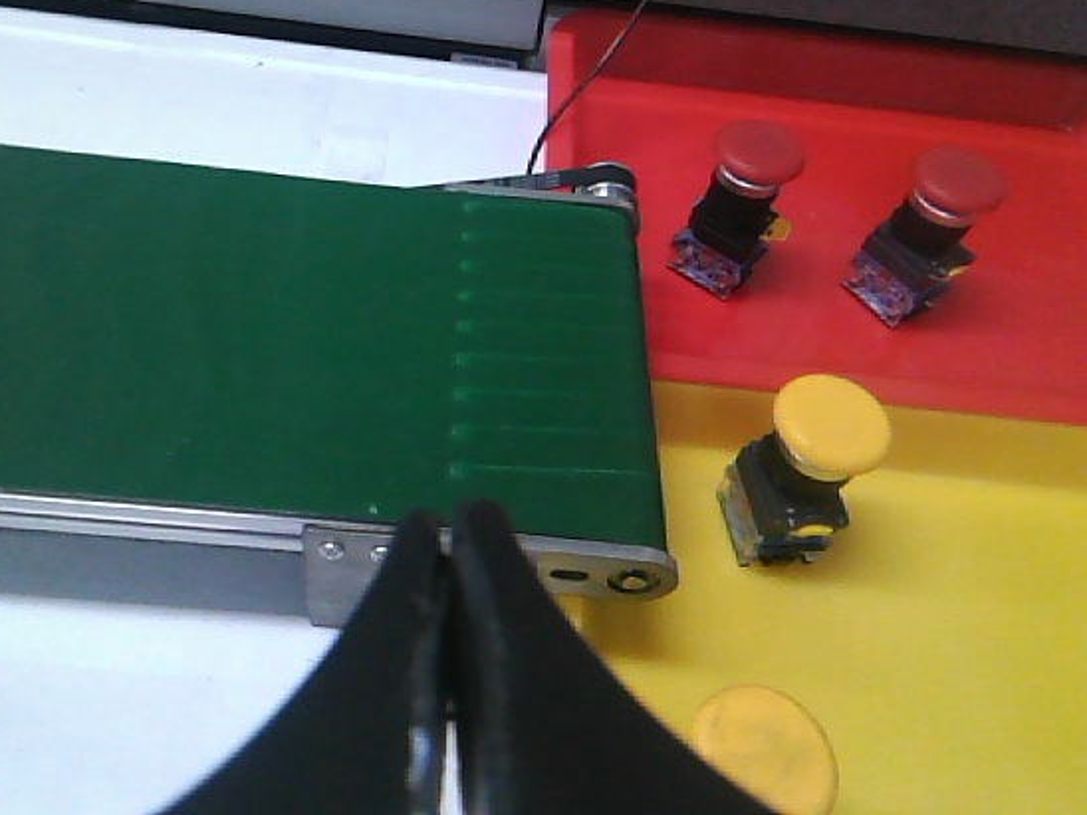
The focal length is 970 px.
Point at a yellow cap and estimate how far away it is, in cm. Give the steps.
Pixel: (830, 423)
Edge pixels: (812, 376), (852, 475)
Span in the image = sqrt((852 - 812)^2 + (475 - 376)^2) = 107 px
Real span ≈ 3.6 cm
Depth = focal length * real span / span in the image = 970 * 3.6 / 107 = 32.6 cm
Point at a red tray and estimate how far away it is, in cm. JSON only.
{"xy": [869, 100], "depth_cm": 55.2}
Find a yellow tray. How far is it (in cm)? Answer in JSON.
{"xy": [931, 641], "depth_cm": 35.1}
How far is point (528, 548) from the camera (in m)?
0.291
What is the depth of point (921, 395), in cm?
38.6
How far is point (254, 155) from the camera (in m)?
0.497
